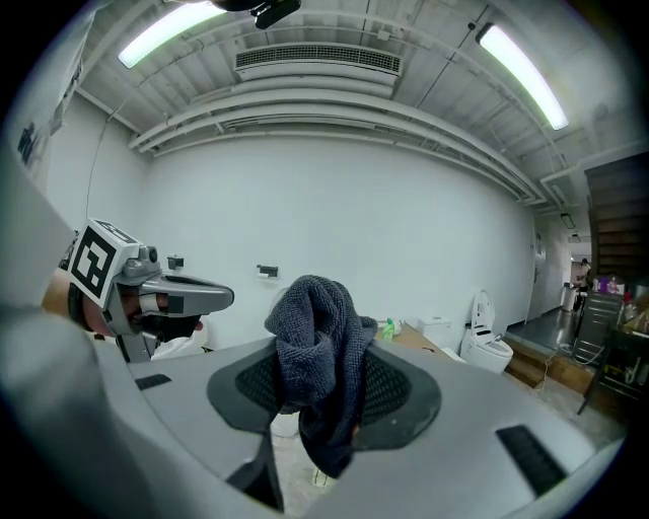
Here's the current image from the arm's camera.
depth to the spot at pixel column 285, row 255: 4 ft
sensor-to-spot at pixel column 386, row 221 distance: 4 ft
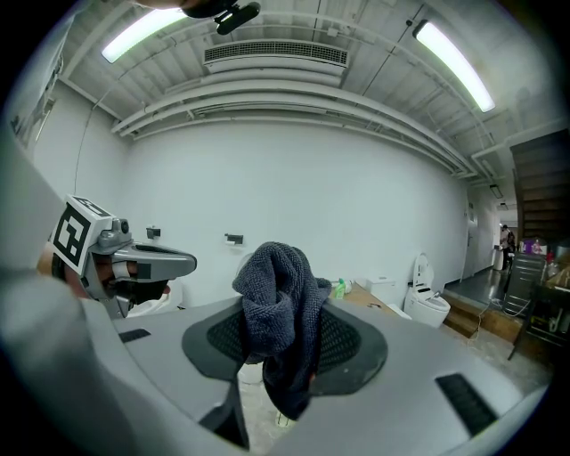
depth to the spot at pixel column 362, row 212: 5 ft
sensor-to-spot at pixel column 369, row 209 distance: 5 ft
